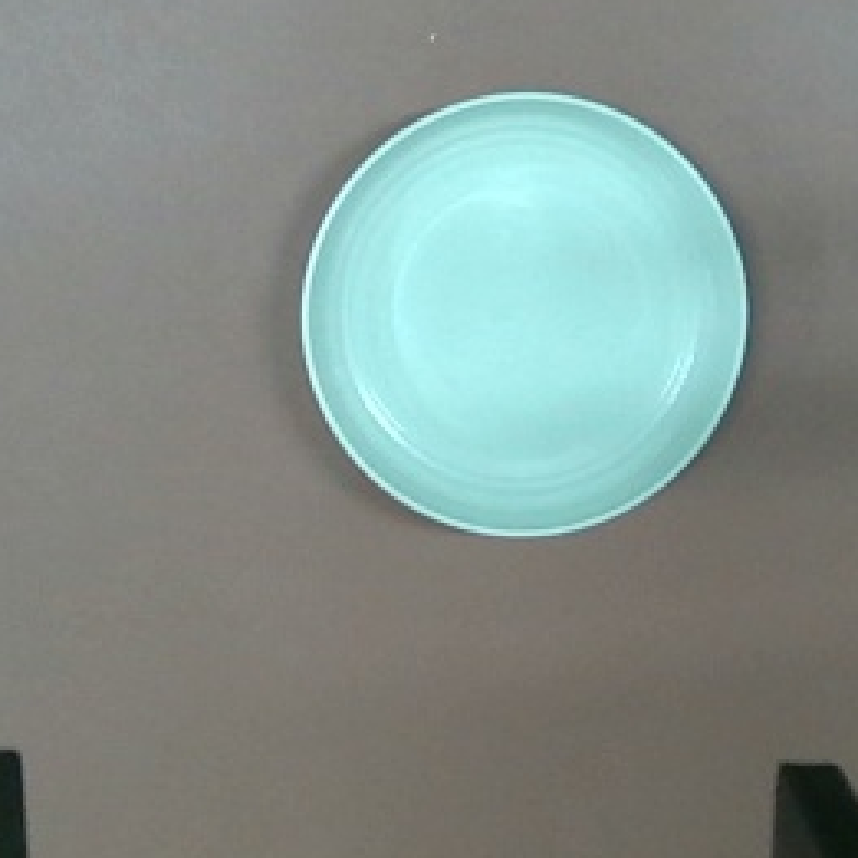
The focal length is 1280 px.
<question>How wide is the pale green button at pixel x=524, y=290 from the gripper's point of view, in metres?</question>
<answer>0.180</answer>
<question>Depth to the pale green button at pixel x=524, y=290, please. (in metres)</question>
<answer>0.534</answer>
